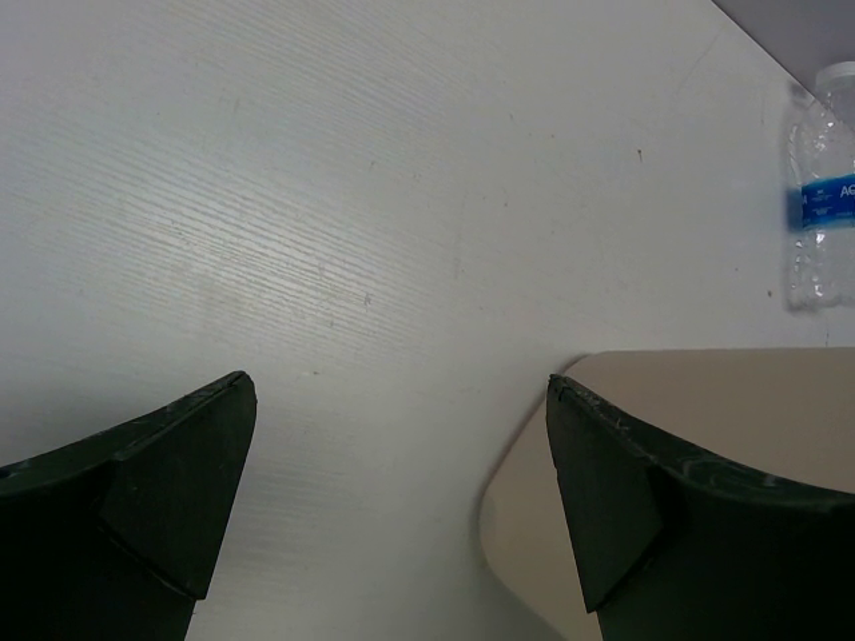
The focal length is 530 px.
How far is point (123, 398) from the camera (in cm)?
25.2
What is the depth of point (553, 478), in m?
0.29
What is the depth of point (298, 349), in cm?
29.0
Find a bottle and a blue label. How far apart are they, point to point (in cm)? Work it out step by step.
Bottle: pixel (823, 136), depth ≈ 48.8 cm
Blue label: pixel (826, 199), depth ≈ 47.5 cm
Offset in the image plane ≈ 6.3 cm
Depth offset = 48.8 − 47.5 = 1.3 cm
Distance = √(offset in the image plane² + depth offset²) = √(6.3² + 1.3²) = 6.4 cm
